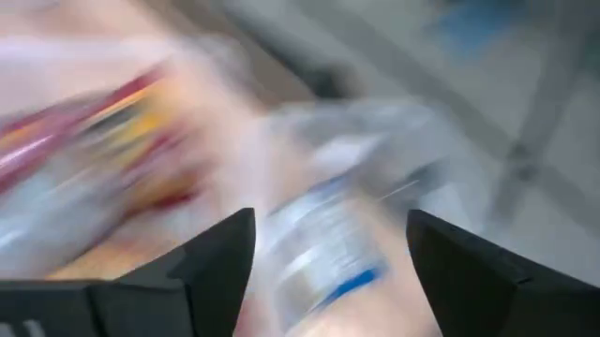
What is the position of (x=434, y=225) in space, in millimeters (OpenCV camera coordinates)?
(38, 16, 89)

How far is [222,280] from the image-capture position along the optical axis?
75 millimetres

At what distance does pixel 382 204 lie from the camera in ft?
1.225

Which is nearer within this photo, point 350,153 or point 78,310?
point 78,310

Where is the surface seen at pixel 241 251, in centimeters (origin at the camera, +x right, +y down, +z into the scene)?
(-1.9, 2.4, 8.8)

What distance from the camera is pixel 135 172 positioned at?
252 mm

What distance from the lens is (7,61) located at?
0.213m

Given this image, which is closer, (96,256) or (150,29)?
(96,256)

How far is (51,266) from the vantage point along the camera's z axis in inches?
7.54

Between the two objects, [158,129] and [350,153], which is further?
[350,153]

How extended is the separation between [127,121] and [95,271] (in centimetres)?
11.3

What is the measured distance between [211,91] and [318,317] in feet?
0.997

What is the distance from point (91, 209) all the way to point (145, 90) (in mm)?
100

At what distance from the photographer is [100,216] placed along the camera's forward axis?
222mm

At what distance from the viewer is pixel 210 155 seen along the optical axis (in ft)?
1.180

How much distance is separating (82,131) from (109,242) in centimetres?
8.9

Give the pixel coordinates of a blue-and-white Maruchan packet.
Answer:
(323,267)

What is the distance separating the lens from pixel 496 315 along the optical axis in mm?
63
